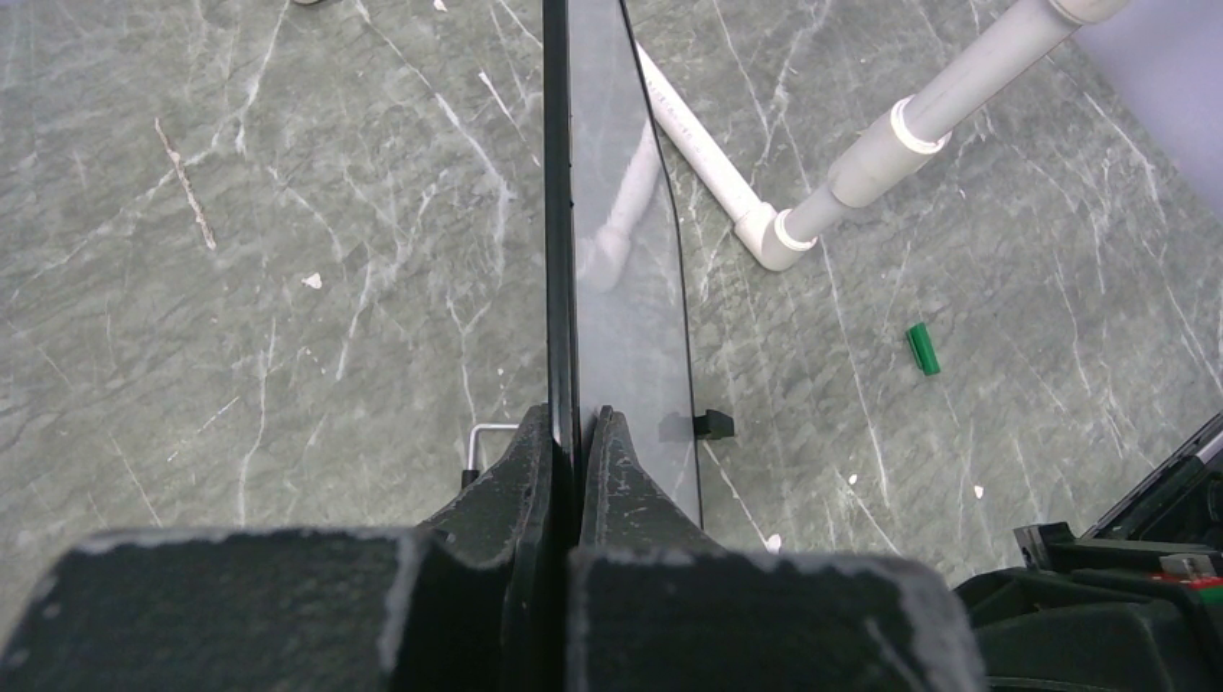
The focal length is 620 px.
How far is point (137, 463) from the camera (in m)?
0.359
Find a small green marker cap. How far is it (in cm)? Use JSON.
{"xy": [919, 338], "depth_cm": 48.9}
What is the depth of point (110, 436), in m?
0.360
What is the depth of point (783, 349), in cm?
46.9
